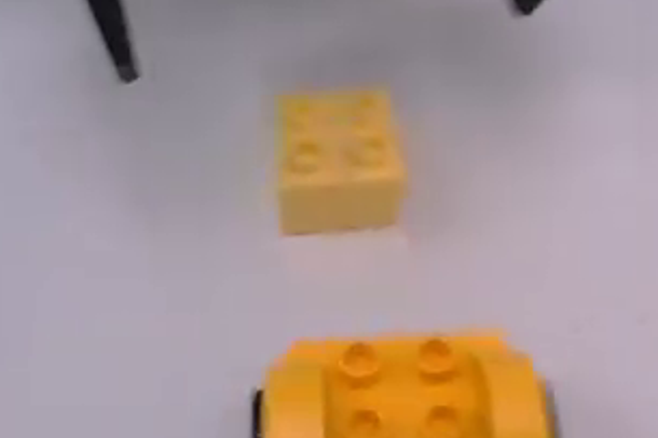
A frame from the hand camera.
What does the block at x=339, y=158 measure across (mm)? Roughly is fine. Answer: 33 millimetres
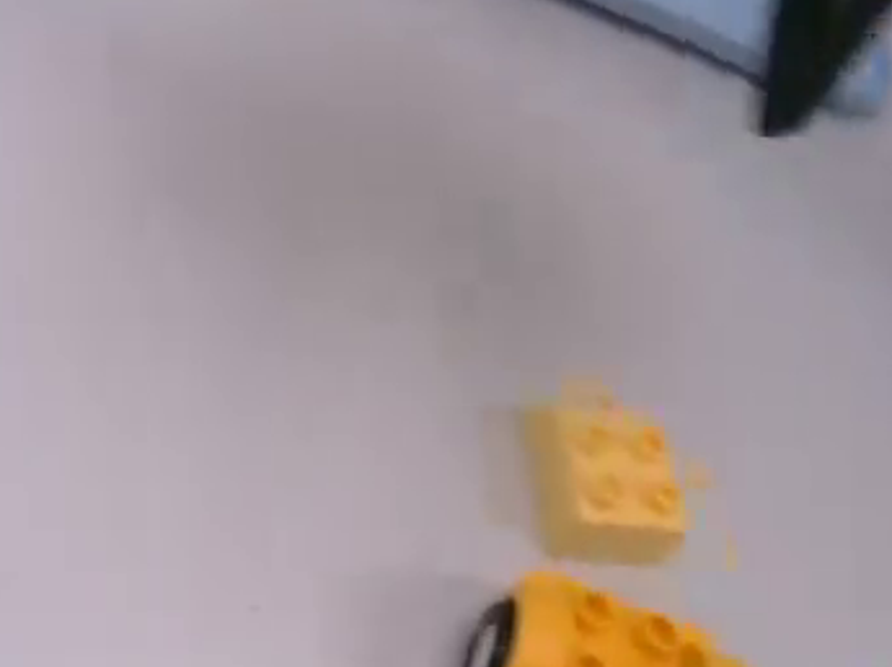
What does the yellow block at x=608, y=495 measure across (mm)? Roughly is fine. Answer: 36 millimetres
